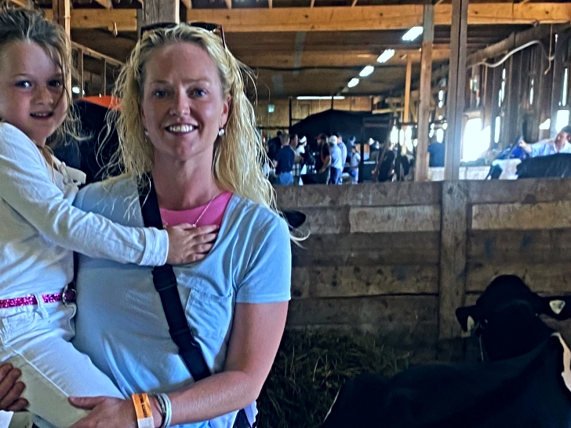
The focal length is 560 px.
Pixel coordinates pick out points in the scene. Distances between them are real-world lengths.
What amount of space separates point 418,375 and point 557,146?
742 cm

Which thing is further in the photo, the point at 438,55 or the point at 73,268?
the point at 438,55

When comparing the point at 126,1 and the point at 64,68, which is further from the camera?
the point at 126,1

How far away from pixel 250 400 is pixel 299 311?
2541mm

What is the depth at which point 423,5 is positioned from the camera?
695cm

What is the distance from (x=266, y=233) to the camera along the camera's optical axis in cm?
126

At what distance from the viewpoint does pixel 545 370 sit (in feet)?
7.87

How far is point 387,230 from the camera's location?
3777 millimetres

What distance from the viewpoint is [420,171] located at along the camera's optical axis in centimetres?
497

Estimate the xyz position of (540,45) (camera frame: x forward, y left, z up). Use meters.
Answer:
(11.19, -4.81, 3.20)

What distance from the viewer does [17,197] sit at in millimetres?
1319

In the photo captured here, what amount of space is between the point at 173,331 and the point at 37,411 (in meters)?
0.39

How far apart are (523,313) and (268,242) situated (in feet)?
8.12

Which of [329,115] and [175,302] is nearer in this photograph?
[175,302]

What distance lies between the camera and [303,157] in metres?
8.20

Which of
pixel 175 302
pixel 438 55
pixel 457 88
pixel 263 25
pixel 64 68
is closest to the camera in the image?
pixel 175 302

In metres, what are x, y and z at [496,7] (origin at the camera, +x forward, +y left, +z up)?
(7.98, -2.86, 2.83)

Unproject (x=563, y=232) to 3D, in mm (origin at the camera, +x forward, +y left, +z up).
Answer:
(3924, -1831, -123)

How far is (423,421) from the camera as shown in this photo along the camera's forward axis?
2199 mm

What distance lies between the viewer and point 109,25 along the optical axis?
7.06m

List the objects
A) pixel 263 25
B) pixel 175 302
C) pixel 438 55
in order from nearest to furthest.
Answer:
pixel 175 302 < pixel 263 25 < pixel 438 55

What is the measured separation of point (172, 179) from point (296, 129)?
298 inches

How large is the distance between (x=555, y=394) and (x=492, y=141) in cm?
1262
